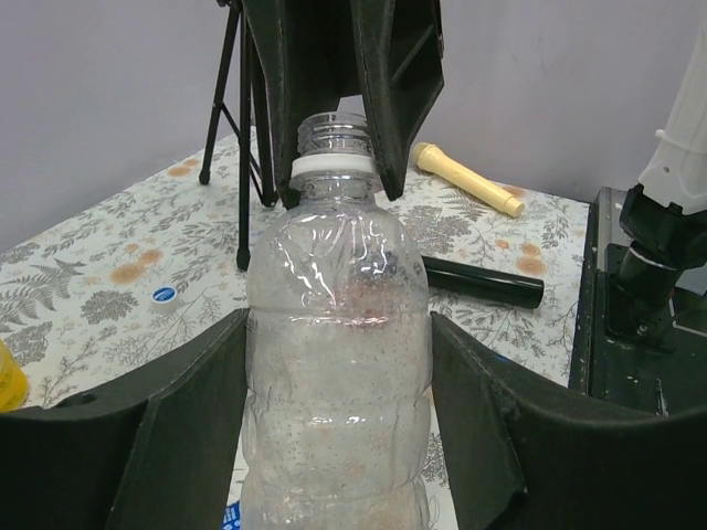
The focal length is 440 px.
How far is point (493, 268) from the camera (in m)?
0.581
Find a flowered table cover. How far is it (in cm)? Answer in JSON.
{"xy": [80, 326], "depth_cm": 47.5}
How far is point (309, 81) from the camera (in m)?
0.162
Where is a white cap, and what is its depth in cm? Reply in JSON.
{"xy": [166, 297], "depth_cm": 49.7}
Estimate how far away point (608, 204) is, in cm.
72.7
